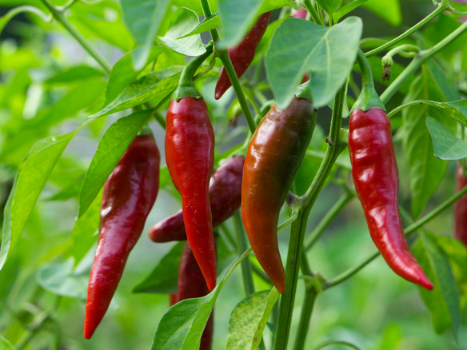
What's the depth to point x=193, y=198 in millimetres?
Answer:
Approx. 376 mm
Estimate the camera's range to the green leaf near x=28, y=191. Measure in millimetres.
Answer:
Approx. 395 mm
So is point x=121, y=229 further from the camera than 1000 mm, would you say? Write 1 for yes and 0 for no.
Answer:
0
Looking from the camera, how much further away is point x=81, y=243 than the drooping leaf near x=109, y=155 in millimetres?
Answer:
Approx. 72 mm
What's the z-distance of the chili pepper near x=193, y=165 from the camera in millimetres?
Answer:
Approx. 377 mm
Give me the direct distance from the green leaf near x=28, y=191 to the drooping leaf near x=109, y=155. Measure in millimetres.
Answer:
Approx. 44 mm
